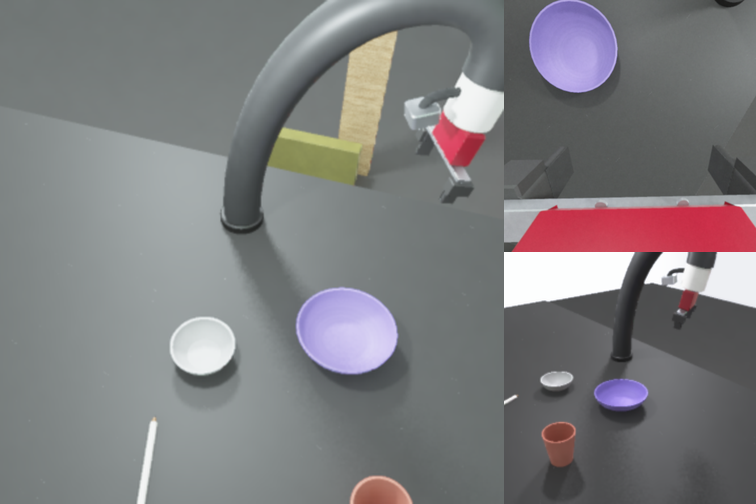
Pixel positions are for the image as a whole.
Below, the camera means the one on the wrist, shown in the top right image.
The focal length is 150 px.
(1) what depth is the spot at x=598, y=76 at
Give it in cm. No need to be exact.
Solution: 33
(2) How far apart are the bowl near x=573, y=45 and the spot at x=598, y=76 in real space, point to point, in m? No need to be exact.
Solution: 0.08
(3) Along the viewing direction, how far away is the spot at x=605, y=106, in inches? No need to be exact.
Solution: 14
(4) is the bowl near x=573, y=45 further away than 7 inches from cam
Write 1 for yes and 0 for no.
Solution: 1
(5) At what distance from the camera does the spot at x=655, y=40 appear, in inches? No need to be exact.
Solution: 13
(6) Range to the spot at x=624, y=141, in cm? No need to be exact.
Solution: 37
